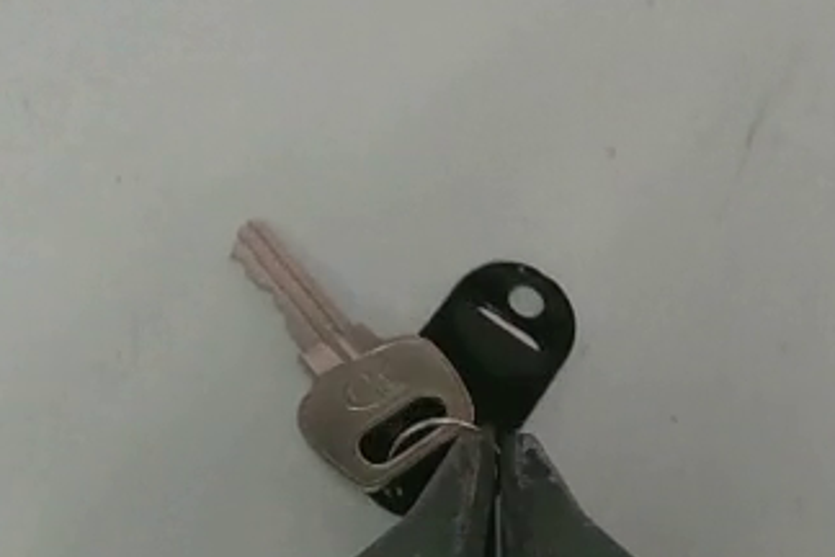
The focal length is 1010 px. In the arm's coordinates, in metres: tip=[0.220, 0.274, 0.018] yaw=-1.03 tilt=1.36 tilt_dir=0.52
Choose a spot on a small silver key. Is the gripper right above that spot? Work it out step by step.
Small silver key: pixel (369, 377)
Where the gripper would land: (491, 479)
Error right in the picture ≈ -0.020 m
Error up in the picture ≈ 0.014 m
Picture right, in the arm's axes = (cos(yaw), sin(yaw)) = (cos(-1.03), sin(-1.03)) = (0.515, -0.857)
Picture up, in the arm's axes = (-sin(yaw), cos(yaw)) = (0.857, 0.515)
Move = error right × picture right + error up × picture up = -0.020 × (0.515, -0.857) + 0.014 × (0.857, 0.515) = (0.002, 0.024) m
Goal = tip + move = (0.220, 0.274) + (0.002, 0.024) = (0.222, 0.298) m
Distance to move = √(0.002² + 0.024²) = 0.024 m
Lined up (within 0.02 m)? 0.024 ≥ 0.02, so no
